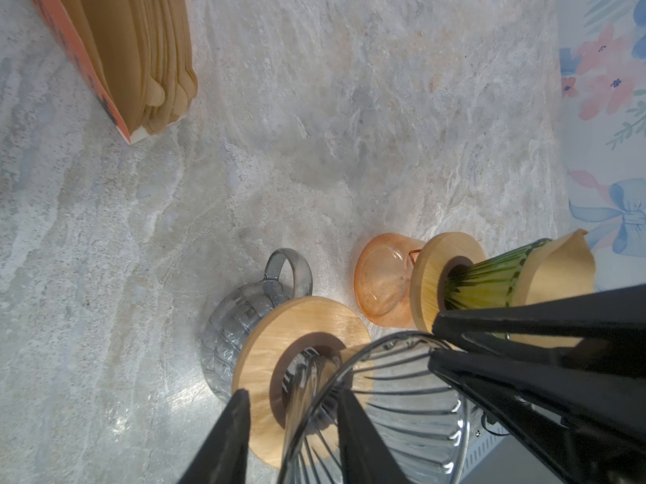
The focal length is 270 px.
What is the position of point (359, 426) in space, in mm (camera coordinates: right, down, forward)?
(9, 47, 74)

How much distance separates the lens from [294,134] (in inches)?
11.08

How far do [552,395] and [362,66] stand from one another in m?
0.331

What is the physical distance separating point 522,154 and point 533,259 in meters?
0.419

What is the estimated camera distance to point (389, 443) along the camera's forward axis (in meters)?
0.152

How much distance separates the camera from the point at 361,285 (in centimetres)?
31.5

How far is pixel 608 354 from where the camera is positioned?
121 mm

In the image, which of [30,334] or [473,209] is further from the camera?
[473,209]

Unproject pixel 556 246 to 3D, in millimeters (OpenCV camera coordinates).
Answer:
(149, 3, 191)

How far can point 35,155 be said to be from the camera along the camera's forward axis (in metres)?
0.173

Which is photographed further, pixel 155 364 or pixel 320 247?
pixel 320 247

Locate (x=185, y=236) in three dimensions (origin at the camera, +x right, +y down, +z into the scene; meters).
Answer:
(-0.121, -0.004, 0.227)

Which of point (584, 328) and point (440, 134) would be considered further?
point (440, 134)

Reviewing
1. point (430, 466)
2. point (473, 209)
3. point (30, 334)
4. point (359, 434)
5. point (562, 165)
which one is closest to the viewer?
point (359, 434)

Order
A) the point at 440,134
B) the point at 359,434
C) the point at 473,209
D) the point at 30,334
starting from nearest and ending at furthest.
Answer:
the point at 359,434, the point at 30,334, the point at 440,134, the point at 473,209

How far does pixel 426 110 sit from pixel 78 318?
0.439 meters

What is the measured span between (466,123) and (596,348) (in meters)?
0.385

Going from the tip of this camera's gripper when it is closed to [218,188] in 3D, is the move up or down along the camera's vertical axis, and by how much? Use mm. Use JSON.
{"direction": "up", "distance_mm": 99}

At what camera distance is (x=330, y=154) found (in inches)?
12.01

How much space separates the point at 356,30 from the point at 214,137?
211mm

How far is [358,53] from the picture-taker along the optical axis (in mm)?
324

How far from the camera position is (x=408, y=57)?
1.206ft

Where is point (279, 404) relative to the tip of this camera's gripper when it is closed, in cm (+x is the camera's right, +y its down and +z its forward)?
(-1.6, 3.8, 6.6)

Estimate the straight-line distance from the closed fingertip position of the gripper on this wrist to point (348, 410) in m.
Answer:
0.022

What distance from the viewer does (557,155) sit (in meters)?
0.586

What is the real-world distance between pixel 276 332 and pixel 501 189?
0.478m

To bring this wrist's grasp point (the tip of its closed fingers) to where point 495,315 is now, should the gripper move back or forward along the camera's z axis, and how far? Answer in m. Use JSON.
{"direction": "forward", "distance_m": 0.036}
